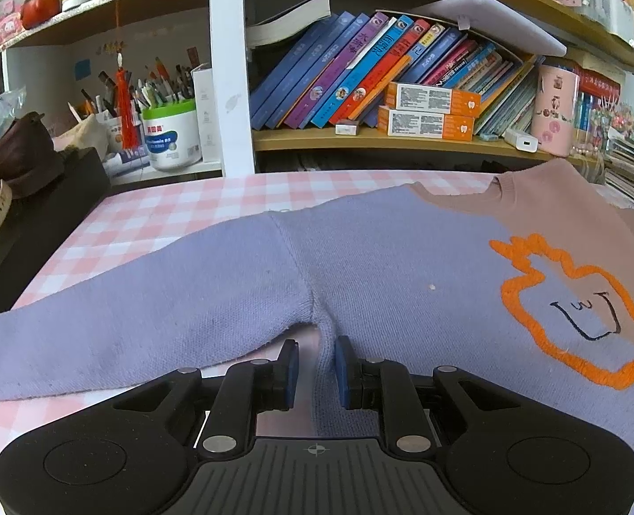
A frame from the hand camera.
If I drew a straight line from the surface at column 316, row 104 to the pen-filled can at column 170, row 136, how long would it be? ~8.8 inches
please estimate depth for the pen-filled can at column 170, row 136 ~17.0 inches
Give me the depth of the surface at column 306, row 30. ~16.3 inches
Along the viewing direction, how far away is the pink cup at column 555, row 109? ~16.8 inches
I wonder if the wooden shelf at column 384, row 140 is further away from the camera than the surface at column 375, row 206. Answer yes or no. yes
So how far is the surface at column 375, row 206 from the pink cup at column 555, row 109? ~17.6 inches
